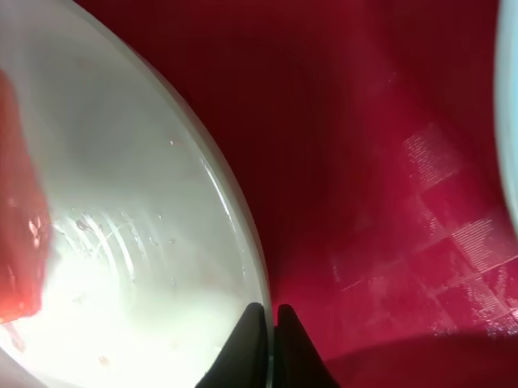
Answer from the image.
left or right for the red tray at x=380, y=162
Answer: right
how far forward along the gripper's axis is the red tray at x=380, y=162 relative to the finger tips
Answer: approx. 9 mm
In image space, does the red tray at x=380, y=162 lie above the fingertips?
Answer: yes
